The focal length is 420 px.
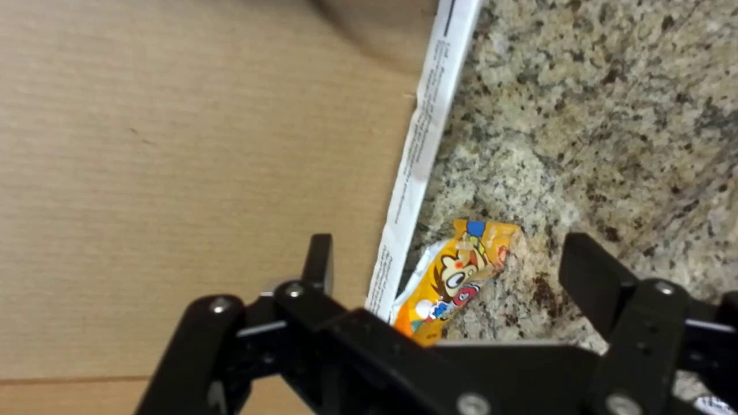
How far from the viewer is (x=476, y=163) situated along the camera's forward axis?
273 millimetres

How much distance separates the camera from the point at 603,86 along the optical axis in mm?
262

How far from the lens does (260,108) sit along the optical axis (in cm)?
22.9

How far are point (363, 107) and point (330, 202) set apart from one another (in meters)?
0.063

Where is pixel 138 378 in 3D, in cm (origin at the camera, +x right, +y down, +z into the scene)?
(-17.0, 12.5, 30.9)

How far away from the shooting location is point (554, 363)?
0.090 meters

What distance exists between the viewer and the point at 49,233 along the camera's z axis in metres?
0.242

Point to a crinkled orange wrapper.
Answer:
[456, 282]

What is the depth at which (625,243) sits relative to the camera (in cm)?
22.6

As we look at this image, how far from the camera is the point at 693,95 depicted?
0.749ft

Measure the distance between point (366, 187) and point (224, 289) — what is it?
119mm

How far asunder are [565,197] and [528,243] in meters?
0.039

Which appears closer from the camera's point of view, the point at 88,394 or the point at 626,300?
the point at 626,300

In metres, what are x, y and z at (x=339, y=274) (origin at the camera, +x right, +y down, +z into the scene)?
(-0.023, 0.046, 0.296)

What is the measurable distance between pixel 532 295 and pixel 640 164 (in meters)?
0.100

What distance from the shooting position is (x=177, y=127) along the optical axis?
0.226 metres

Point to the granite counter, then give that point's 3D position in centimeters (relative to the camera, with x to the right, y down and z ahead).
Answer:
[576, 132], at (13.3, -4.9, 27.5)

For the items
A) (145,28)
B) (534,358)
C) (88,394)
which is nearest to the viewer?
(534,358)
